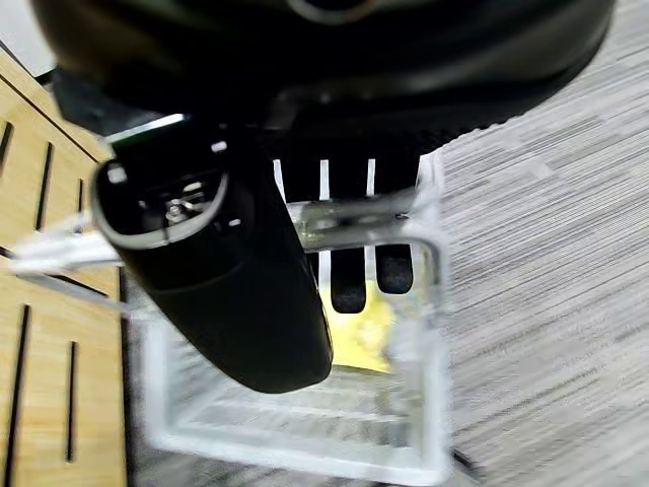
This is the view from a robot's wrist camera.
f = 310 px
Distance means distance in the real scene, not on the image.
Could you work out the distance between the point at (26, 203) and the point at (450, 362)? A rough figure will do.

923 millimetres

dist the point at (543, 238) to the point at (533, 135)? A rough figure will do.

302 millimetres

How far away from the viewer does the point at (628, 371) sit? A rough figure will do.

514 millimetres

Need depth of the point at (50, 402) from the camera. A rough figure will do.

480 millimetres

What's the distance to the point at (515, 320) from the camera position? A rough figure will do.

588 millimetres

So how far away from us is the point at (543, 238) in this picture? A rough figure will do.

650 millimetres

So how far away from us is the point at (533, 135) in this picture? A rough figure will do.

774 millimetres

